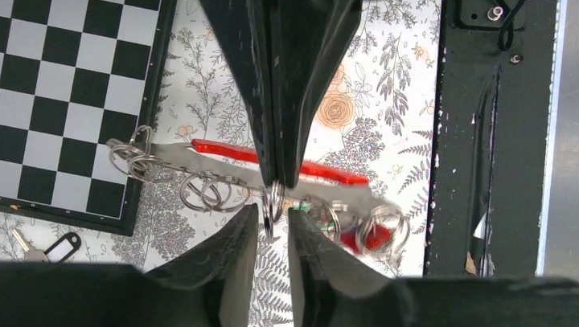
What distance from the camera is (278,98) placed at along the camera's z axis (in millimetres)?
112

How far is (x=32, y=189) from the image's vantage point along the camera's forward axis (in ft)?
1.10

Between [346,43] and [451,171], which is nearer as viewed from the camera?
[346,43]

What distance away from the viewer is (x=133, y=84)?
1.126ft

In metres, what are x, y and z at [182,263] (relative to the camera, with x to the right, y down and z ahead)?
(-0.027, 0.025, 0.084)

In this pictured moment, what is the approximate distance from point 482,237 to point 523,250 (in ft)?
0.15

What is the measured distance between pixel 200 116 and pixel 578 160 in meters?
0.41

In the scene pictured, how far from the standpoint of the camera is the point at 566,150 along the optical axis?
38.6 cm

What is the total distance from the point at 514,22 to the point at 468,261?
0.854 ft

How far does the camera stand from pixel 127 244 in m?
0.36

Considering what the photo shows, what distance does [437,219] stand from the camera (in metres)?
0.38

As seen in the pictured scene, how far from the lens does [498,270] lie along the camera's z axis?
0.38 meters

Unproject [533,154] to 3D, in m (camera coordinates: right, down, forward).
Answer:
(0.264, -0.009, 0.384)

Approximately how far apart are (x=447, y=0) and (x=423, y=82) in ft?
0.30

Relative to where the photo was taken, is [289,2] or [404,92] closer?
[289,2]

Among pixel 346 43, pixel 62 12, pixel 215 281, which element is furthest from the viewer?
pixel 62 12

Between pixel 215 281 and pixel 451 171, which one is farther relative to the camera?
pixel 451 171

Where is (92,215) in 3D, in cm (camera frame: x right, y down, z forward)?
(-20.0, 5.3, 34.0)

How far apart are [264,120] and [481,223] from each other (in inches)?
13.76

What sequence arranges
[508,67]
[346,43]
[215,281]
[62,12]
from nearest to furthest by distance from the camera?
[215,281] < [346,43] < [62,12] < [508,67]

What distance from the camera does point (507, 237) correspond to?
381mm

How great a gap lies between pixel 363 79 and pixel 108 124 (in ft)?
0.88

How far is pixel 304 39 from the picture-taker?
96 millimetres
